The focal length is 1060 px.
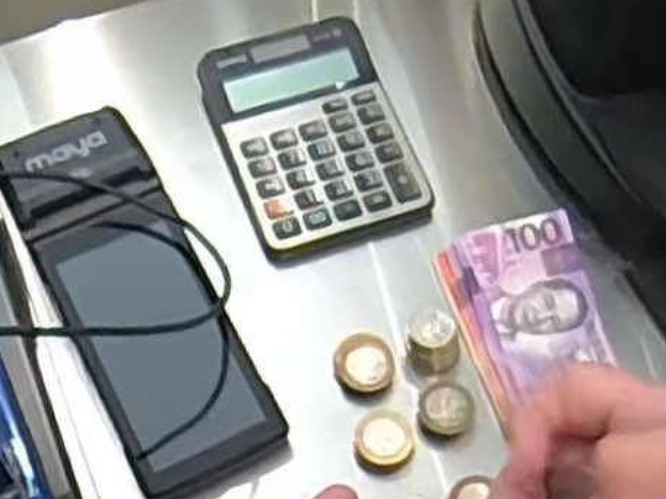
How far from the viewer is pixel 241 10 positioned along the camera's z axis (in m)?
1.130

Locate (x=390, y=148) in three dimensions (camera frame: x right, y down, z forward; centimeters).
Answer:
(3.4, -6.0, 64.1)

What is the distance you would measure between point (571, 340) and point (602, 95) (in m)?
0.137

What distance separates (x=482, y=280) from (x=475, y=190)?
16.25 inches

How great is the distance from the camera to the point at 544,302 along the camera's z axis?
59.1 centimetres

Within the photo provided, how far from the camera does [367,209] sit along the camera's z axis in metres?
0.618

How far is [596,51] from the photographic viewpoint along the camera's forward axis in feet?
1.958

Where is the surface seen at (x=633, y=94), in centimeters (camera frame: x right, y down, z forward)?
(16.4, -8.4, 59.4)

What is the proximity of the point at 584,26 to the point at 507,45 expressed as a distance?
0.069 metres

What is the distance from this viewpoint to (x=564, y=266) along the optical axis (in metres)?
0.601

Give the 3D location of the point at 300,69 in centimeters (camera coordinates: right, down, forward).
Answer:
(-2.1, -11.1, 66.5)

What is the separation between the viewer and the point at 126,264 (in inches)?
22.81

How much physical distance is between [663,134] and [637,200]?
0.126ft

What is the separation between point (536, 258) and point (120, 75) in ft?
2.179

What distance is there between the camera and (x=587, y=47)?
1.970 feet

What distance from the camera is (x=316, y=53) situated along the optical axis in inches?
26.39

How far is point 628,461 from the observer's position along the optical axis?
10.39 inches
